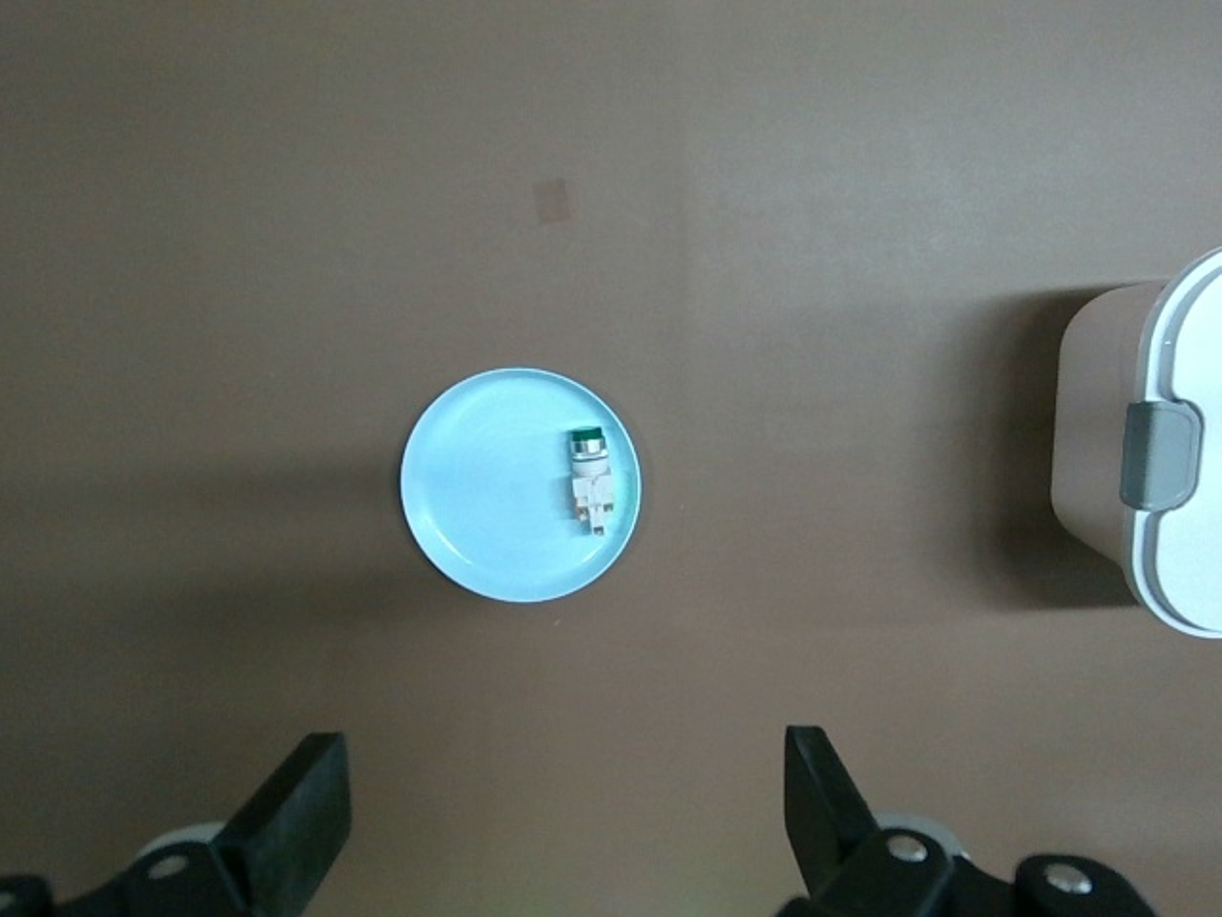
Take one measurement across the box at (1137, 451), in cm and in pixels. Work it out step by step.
Physical size ≈ 20.1 cm
Endpoints: (1137, 285), (1137, 597)
Size in pixels = 597 - 285 = 312 px
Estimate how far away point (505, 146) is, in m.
0.535
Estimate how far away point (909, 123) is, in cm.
53.1
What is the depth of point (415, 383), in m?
0.568
